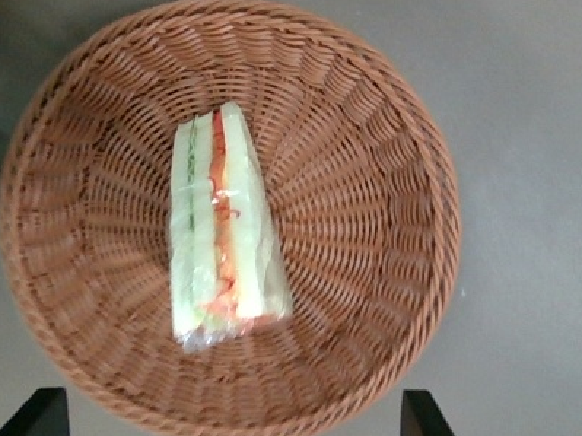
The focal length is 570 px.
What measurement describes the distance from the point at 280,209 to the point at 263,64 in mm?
97

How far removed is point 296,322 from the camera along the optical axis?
406 millimetres

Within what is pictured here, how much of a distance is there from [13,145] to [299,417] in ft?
0.830

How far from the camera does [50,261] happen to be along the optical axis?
0.380 m

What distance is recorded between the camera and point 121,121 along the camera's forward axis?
38.3 cm

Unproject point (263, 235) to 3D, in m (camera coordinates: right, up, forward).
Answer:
(-0.016, -0.010, 0.321)

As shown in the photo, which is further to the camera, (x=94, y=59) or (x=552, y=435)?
(x=552, y=435)

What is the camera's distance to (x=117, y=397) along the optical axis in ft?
1.244

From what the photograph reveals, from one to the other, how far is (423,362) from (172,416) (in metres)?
0.188

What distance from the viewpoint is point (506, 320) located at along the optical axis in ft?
1.382

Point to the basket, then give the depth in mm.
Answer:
(363, 356), 386 mm

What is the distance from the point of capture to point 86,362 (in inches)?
15.05

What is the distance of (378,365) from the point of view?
374mm

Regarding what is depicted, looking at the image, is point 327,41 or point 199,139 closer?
point 327,41

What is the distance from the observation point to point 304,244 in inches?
15.37

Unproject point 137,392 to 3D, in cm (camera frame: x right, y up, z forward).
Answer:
(-10.6, -12.1, 38.8)

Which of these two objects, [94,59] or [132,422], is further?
[132,422]

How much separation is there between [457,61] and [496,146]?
0.065 meters
